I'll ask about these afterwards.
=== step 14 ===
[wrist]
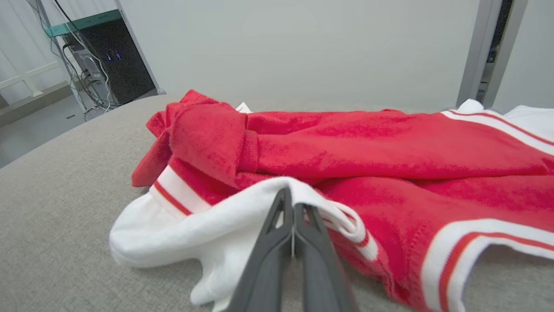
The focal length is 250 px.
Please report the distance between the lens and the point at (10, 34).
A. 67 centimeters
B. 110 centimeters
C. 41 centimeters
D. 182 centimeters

D.

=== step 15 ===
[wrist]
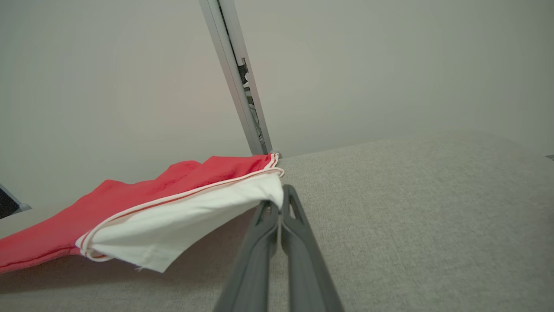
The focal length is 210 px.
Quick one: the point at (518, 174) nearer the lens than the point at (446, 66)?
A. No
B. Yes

B.

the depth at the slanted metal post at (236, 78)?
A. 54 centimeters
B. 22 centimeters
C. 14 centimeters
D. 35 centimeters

A.

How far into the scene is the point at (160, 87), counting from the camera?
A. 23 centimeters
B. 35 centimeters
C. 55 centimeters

C.

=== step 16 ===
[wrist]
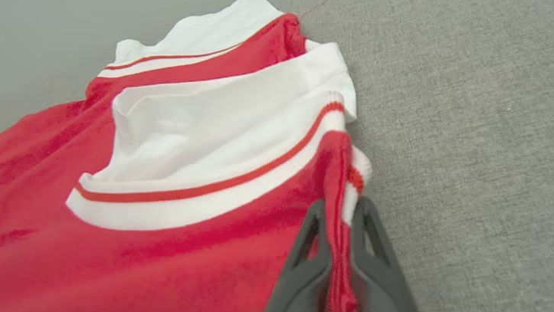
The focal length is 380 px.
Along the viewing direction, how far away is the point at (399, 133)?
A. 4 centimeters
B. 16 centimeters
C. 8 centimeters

B.

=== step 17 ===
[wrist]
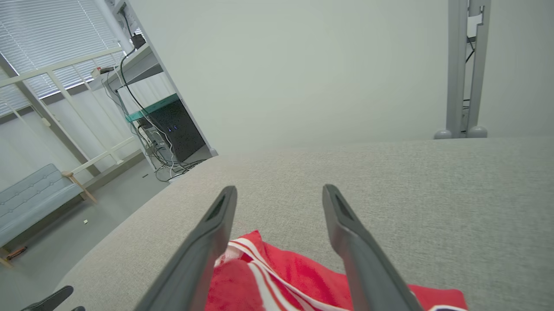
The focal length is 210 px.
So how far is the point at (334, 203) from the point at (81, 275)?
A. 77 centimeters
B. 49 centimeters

B.

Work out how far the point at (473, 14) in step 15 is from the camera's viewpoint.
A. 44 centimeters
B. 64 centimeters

A.

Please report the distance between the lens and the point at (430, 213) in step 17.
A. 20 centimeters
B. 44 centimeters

A.

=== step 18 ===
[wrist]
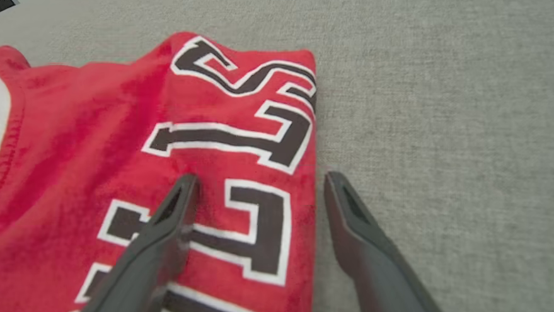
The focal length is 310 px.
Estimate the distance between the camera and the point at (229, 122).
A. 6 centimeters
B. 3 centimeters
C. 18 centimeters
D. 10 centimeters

D.

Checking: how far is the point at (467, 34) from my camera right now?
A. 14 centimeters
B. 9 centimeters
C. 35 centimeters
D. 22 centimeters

A.

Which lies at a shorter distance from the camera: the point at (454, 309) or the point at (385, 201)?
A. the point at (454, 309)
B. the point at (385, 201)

A.

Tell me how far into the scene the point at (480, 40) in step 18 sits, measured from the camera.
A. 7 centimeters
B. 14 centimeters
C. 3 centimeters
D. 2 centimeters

B.

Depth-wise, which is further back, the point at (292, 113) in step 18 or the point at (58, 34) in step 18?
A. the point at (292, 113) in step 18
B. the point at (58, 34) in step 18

B.

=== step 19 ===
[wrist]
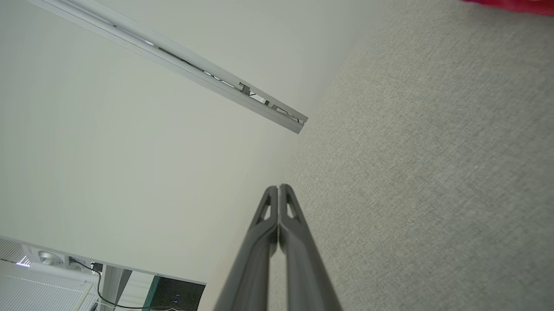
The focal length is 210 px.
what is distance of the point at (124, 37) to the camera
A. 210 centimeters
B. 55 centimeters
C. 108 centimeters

B.

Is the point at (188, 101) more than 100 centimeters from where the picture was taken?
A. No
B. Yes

A.

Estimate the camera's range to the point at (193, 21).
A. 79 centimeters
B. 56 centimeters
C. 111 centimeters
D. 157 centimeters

B.

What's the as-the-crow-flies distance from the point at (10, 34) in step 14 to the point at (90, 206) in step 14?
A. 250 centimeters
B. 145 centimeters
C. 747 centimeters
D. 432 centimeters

A.

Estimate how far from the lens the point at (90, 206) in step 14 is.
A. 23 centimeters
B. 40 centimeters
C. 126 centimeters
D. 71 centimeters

A.

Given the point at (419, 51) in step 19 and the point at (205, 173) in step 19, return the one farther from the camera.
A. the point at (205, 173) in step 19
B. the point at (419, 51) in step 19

A.

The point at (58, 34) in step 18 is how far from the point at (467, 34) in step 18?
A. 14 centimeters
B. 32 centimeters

B.

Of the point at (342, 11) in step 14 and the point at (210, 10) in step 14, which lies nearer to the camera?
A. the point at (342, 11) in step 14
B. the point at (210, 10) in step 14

A.

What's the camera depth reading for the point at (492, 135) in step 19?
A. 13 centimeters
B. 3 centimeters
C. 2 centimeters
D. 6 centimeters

A.

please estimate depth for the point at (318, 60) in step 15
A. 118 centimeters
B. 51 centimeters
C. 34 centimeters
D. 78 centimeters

B.

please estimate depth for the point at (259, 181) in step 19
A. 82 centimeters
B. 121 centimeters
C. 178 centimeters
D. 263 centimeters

A.

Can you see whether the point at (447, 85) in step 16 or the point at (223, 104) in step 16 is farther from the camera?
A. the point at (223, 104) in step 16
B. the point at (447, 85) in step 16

A.

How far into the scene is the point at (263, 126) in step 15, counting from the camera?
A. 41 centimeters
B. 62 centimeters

B.

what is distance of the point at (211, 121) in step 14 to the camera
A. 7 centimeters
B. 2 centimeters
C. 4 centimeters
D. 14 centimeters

D.

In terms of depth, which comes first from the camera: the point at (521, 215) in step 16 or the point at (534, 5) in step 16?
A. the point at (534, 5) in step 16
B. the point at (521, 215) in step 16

B.

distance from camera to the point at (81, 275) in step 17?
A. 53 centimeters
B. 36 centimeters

B.

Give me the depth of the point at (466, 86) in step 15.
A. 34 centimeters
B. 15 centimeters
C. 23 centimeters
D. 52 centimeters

D.

